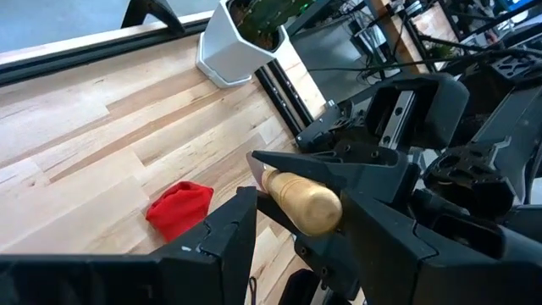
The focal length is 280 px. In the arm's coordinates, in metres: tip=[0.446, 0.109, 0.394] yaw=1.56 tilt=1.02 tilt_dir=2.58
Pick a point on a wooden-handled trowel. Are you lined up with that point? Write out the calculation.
Wooden-handled trowel: at (301, 201)
Going straight down, the gripper lands at: (291, 204)
Gap right in the image: about -0.011 m, after correcting for the viewing angle (in raw pixels, the point is right of the landing spot)
Gap up in the image: about -0.004 m
Image right, in the arm's axes = (cos(yaw), sin(yaw)) = (cos(1.56), sin(1.56)) = (0.011, 1.000)
Image up, in the arm's axes = (-sin(yaw), cos(yaw)) = (-1.000, 0.011)
Move = gap right * image right + gap up * image up = -0.011 * (0.011, 1.000) + (-0.004) * (-1.000, 0.011) = (0.004, -0.011) m
New position = tip + move = (0.446, 0.109) + (0.004, -0.011) = (0.450, 0.098) m
Length of the move = sqrt(0.004^2 + (-0.011)^2) = 0.012 m
Lined up (within 0.02 m)? 0.012 < 0.02, so yes
